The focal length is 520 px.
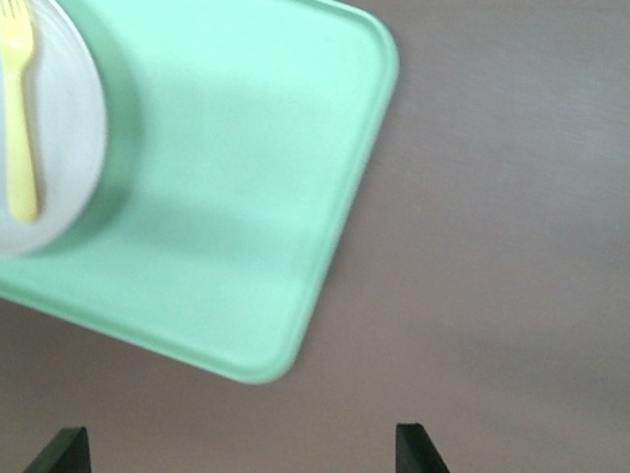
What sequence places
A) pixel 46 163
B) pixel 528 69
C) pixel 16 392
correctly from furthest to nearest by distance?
1. pixel 16 392
2. pixel 46 163
3. pixel 528 69

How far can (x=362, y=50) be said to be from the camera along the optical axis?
1.083ft

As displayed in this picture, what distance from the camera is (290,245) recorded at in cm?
36.4

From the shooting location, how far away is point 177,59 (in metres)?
0.34

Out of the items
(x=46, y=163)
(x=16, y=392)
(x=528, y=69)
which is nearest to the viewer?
(x=528, y=69)

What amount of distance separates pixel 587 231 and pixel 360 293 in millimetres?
154

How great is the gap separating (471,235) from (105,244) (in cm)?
25.8

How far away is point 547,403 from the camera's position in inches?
15.16

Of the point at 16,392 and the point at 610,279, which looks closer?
the point at 610,279

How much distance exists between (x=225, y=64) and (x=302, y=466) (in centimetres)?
30.8

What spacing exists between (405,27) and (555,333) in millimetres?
230

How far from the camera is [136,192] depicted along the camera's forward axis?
0.36 m

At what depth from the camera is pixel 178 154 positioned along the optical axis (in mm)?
353

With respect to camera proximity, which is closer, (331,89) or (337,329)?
(331,89)

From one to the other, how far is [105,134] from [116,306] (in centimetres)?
12.8

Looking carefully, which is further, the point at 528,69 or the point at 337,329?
the point at 337,329

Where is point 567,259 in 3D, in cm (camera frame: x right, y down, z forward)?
(16.8, 1.5, 35.9)

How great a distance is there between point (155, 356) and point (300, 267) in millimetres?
136

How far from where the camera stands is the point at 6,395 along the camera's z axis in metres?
0.41

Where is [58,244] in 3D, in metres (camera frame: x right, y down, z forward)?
(-0.191, 0.006, 0.373)

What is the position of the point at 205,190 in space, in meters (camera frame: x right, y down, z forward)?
(-0.076, -0.032, 0.358)

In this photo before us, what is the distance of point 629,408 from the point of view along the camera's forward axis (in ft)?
1.25

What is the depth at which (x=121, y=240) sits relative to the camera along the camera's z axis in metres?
0.37
